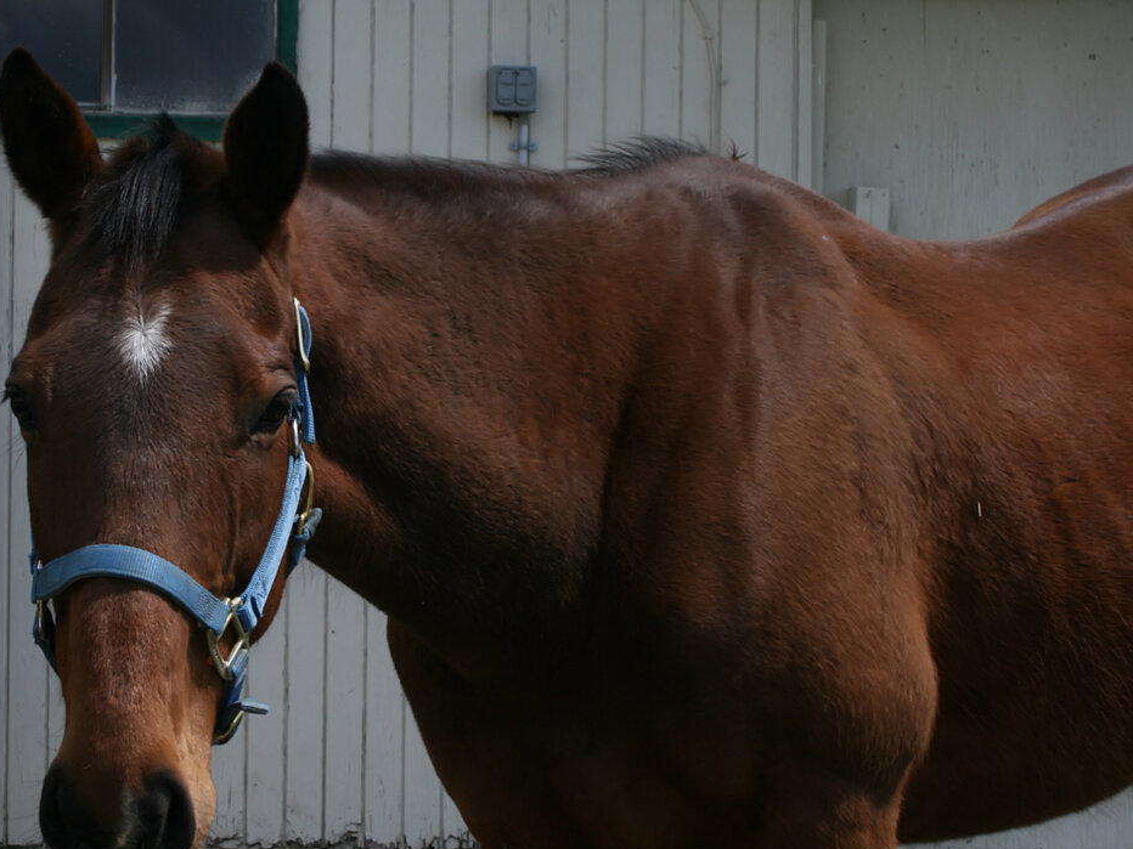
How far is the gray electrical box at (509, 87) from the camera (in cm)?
737.6
